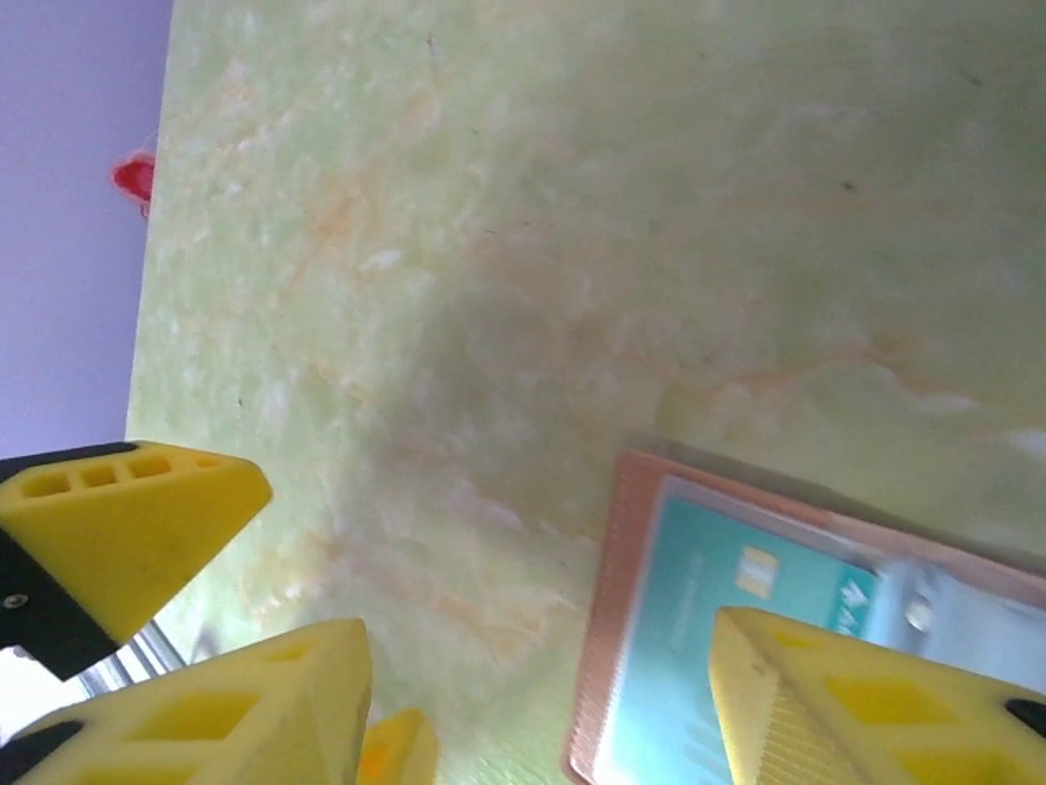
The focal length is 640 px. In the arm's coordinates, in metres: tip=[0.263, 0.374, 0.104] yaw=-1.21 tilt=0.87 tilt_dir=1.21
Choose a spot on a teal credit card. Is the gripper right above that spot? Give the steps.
Teal credit card: pixel (710, 560)
Where the gripper would land: (768, 561)
Gap right in the picture ~ -0.015 m
Gap up in the picture ~ -0.001 m
Picture right, in the arm's axes = (cos(yaw), sin(yaw)) = (cos(-1.21), sin(-1.21)) = (0.353, -0.936)
Picture up, in the arm's axes = (-sin(yaw), cos(yaw)) = (0.936, 0.353)
Move = gap right * picture right + gap up * picture up = -0.015 * (0.353, -0.936) + (-0.001) * (0.936, 0.353) = (-0.006, 0.014) m
New position = tip + move = (0.263, 0.374) + (-0.006, 0.014) = (0.257, 0.388) m
Distance to move = sqrt((-0.006)**2 + 0.014**2) = 0.015 m
Lined up (within 0.02 m)? 0.015 < 0.02, so yes
